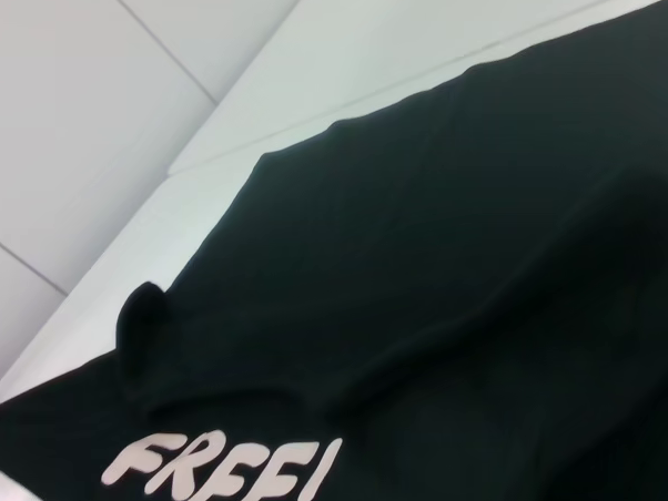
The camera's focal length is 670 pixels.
How much distance separates the camera from the spot at pixel (469, 157) in cm?
45.3 centimeters
Any idea how far the spot at pixel (344, 310) is from the spot at pixel (347, 330) in cm?
2.0 centimeters
How far off is the spot at pixel (99, 223) from whoever took this picture in cm?
99.8 centimeters
Estimate the camera's range to the spot at pixel (344, 310). Measure in cm.
42.5 centimeters
depth from camera for the spot at pixel (347, 330)
Measure in cm.
40.8 centimeters
In this picture, how far from the camera is the spot at pixel (392, 131) in cm?
56.6 centimeters
Tell me the distance from the viewpoint to the spot at pixel (481, 191). Measure in cm.
41.7 centimeters
